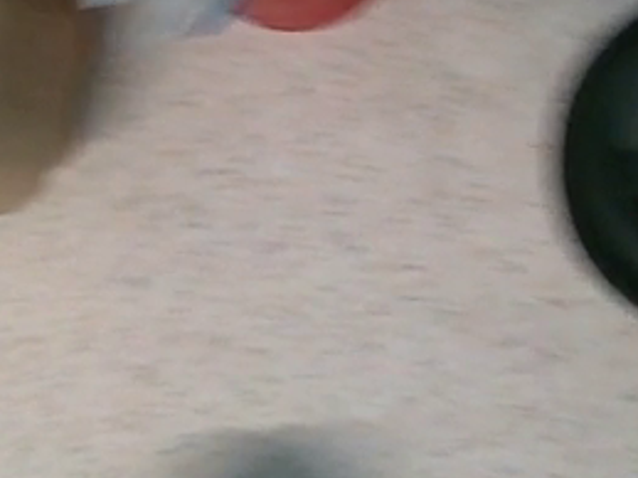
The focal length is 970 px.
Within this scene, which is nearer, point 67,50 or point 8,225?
point 67,50

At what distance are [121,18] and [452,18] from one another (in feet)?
0.455

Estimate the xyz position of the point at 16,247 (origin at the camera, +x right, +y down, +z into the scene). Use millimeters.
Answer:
(-129, 3, 411)

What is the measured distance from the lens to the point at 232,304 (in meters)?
0.386

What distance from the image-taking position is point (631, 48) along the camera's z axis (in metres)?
0.235

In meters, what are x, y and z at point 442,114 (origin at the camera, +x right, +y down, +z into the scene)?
(0.047, -0.048, 0.365)

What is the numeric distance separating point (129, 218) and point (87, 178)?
0.026 meters

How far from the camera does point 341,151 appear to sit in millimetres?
375

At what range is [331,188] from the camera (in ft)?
1.232

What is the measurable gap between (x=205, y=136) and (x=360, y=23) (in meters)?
0.077

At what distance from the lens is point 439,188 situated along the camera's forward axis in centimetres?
36.5

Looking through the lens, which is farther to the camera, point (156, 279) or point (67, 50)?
point (156, 279)

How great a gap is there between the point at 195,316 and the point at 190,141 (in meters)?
0.070

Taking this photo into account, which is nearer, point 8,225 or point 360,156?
point 360,156

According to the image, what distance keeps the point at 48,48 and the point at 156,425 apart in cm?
15.6

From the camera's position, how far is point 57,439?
1.327 feet

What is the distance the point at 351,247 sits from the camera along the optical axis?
37.3 centimetres

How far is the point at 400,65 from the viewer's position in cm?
36.9

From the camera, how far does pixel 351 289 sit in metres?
0.373

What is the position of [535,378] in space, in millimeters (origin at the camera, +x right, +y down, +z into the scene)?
(79, 50, 355)

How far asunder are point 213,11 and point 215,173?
19.8 centimetres
